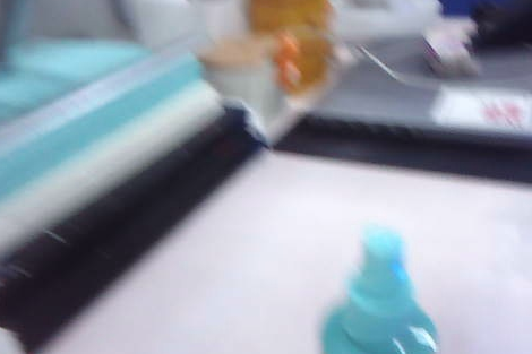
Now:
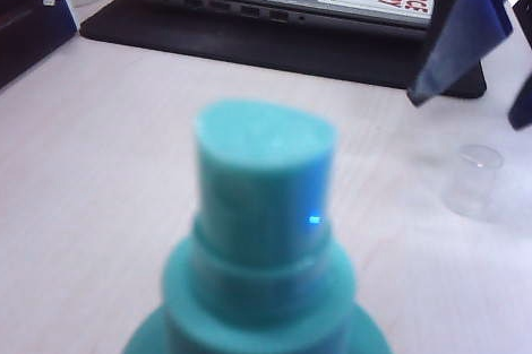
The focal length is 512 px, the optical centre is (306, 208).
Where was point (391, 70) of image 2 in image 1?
[487, 168]
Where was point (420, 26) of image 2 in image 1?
[509, 138]
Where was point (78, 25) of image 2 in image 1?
[270, 145]
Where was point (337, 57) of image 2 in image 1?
[446, 159]
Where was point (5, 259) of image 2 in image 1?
[246, 286]
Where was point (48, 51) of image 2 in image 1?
[254, 164]
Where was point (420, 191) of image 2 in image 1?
[499, 254]
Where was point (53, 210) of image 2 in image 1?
[268, 261]
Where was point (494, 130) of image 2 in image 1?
out of view
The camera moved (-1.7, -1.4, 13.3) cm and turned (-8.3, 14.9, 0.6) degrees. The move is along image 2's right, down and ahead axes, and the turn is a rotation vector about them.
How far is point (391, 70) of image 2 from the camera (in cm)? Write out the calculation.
In image 1: (487, 168)
Lens distortion: small
Without the rotation = (487, 168) rotated by (8.3, -14.9, -0.6) degrees = (348, 95)
Parallax in x = 348 − 391 = -43 px
Pixels from centre = 348 − 306 = 42 px
Depth = (focal length × move right − pixels from centre × move ahead) / parallax = (512 × (-1.7) − 42 × 13.3) / (-43) = (-870.4 − 558.6) / (-43) = -1429 / (-43) = 33.2 cm
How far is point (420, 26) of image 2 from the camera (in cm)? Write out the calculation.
In image 1: (509, 138)
Lens distortion: small
Without the rotation = (509, 138) rotated by (8.3, -14.9, -0.6) degrees = (369, 66)
Parallax in x = 369 − 420 = -51 px
Pixels from centre = 369 − 306 = 63 px
Depth = (focal length × move right − pixels from centre × move ahead) / parallax = (512 × (-1.7) − 63 × 13.3) / (-51) = (-870.4 − 837.9) / (-51) = -1708.3 / (-51) = 33.5 cm
